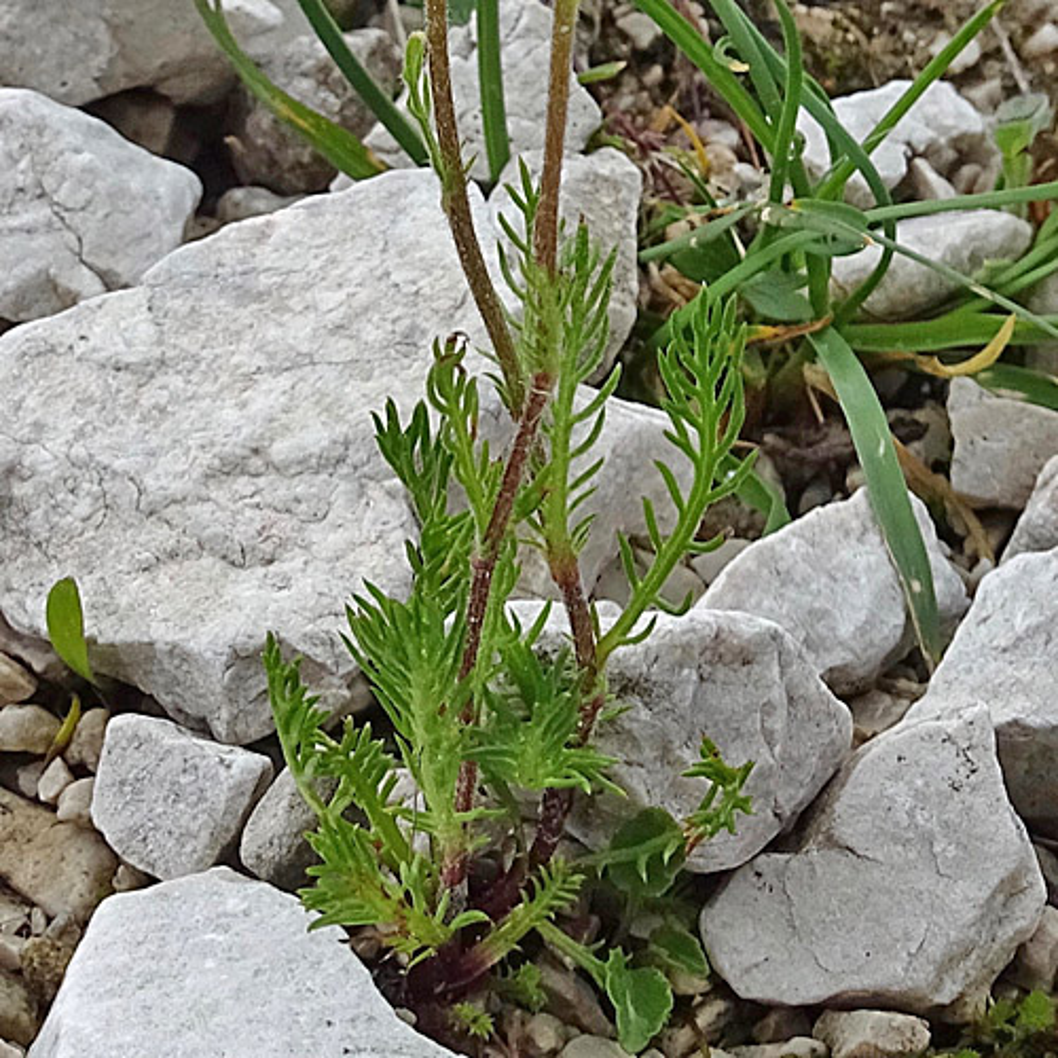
> Would a 1.1 in slot accommodate the large pale rock near 887,883 widthwise? True or false?
False.
> Guess how far the large pale rock near 887,883 is from the lens. (in inches) Answer in a sentence.
The camera sees the large pale rock near 887,883 at a depth of 13.5 in.
> How wide is the green grass blade near 885,485 where the fingers would close on it in inches? Answer in a sentence.
The real width of the green grass blade near 885,485 is roughly 0.2 in.
